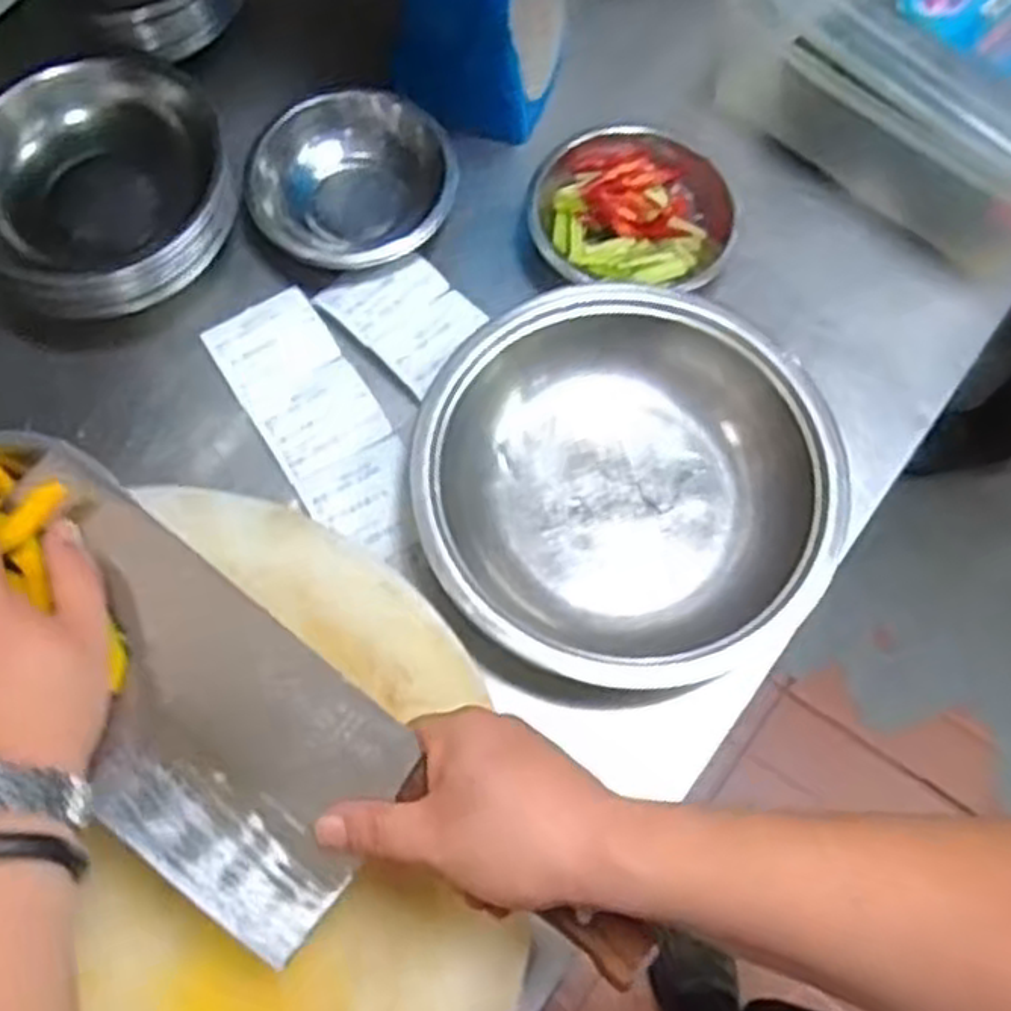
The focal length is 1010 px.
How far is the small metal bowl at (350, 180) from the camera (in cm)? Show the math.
Edges: (244, 180), (458, 180)
Real size ≈ 15.5 cm
Size in the image = 458 − 244 = 214 px
Distance = focal length × real size ÷ size in the image = 1010 × 15.5 ÷ 214 = 73.2 cm
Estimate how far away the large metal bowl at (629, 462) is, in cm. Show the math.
Edges: (409, 486), (849, 486)
Real size ≈ 28.4 cm
Size in the image = 849 − 409 = 440 px
Distance = focal length × real size ÷ size in the image = 1010 × 28.4 ÷ 440 = 65.2 cm
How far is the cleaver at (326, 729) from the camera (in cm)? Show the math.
Edges: (23, 477), (629, 988)
Real size ≈ 34.9 cm
Size in the image = √((629 − 23)² + (988 − 477)²) = 793 px
Distance = focal length × real size ÷ size in the image = 1010 × 34.9 ÷ 793 = 44.5 cm
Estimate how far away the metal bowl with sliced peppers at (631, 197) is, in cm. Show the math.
Edges: (527, 207), (735, 207)
Real size ≈ 15.1 cm
Size in the image = 735 − 527 = 208 px
Distance = focal length × real size ÷ size in the image = 1010 × 15.1 ÷ 208 = 73.3 cm
